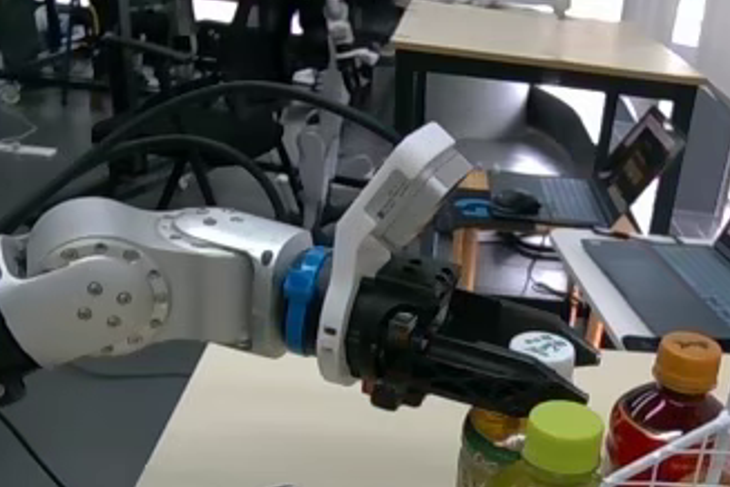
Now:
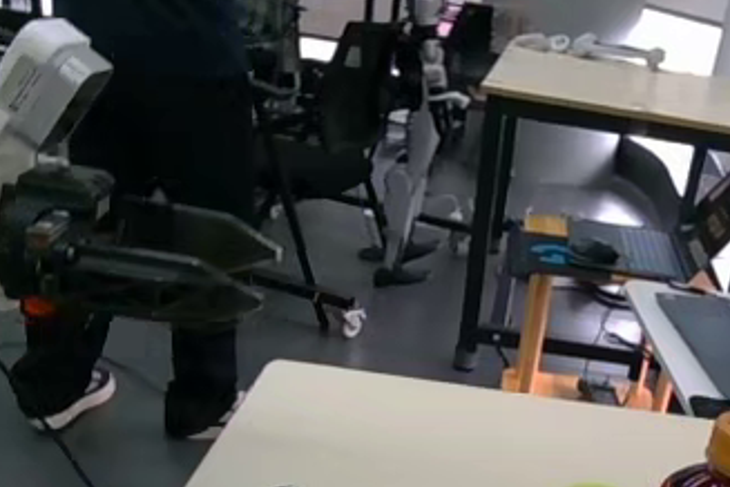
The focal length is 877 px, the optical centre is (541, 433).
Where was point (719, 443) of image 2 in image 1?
[665, 361]
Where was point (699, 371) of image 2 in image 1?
[629, 312]
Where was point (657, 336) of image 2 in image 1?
[586, 280]
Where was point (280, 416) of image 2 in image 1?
[236, 377]
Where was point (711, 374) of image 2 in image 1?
[640, 313]
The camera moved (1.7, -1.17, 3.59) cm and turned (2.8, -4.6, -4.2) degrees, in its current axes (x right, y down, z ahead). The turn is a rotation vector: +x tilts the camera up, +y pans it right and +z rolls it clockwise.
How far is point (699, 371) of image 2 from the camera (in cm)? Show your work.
Match in image 1: (629, 312)
Lens distortion: small
Without the rotation = (629, 312) rotated by (-2.8, 4.6, 4.2) degrees = (707, 364)
Parallax in x = 707 - 699 = 8 px, too small to triangulate
Depth by eye ~ 108.5 cm
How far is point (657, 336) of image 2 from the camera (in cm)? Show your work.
Match in image 1: (586, 280)
Lens distortion: small
Without the rotation = (586, 280) rotated by (-2.8, 4.6, 4.2) degrees = (666, 329)
Parallax in x = 666 - 657 = 9 px, too small to triangulate
Depth by eye ~ 117.7 cm
